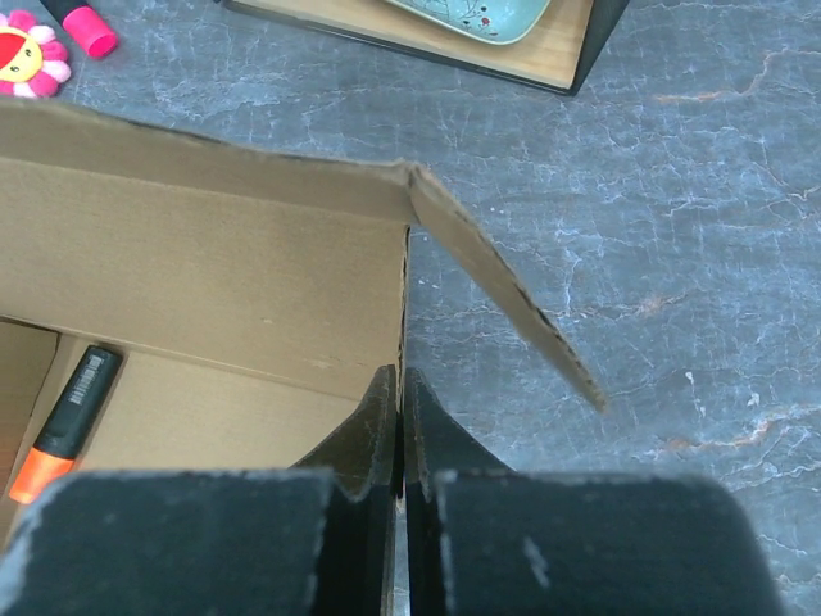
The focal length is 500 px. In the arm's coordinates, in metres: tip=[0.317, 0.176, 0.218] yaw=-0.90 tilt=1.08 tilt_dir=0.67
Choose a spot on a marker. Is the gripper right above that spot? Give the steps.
Marker: at (58, 445)
Where the gripper would land: (404, 403)
Offset right in the image ~ -0.225 m
Offset up in the image ~ -0.027 m
Image right, in the arm's axes = (cos(yaw), sin(yaw)) = (cos(-0.90), sin(-0.90)) = (0.622, -0.783)
Image up, in the arm's axes = (-sin(yaw), cos(yaw)) = (0.783, 0.622)
Move = offset right * image right + offset up * image up = -0.225 * (0.622, -0.783) + (-0.027) * (0.783, 0.622) = (-0.161, 0.159) m
Target = tip + move = (0.317, 0.176) + (-0.161, 0.159) = (0.156, 0.335) m
Distance to move = sqrt((-0.161)**2 + 0.159**2) = 0.226 m
Lined up (within 0.02 m)? 0.226 >= 0.02, so no
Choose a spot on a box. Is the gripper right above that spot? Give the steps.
Box: at (554, 58)
Where the gripper would land: (404, 403)
Offset right in the image ~ 0.116 m
Offset up in the image ~ 0.258 m
Image right, in the arm's axes = (cos(yaw), sin(yaw)) = (cos(-0.90), sin(-0.90)) = (0.622, -0.783)
Image up, in the arm's axes = (-sin(yaw), cos(yaw)) = (0.783, 0.622)
Move = offset right * image right + offset up * image up = 0.116 * (0.622, -0.783) + 0.258 * (0.783, 0.622) = (0.274, 0.070) m
Target = tip + move = (0.317, 0.176) + (0.274, 0.070) = (0.591, 0.246) m
Distance to move = sqrt(0.274**2 + 0.070**2) = 0.283 m
Lined up (within 0.02 m)? 0.283 >= 0.02, so no
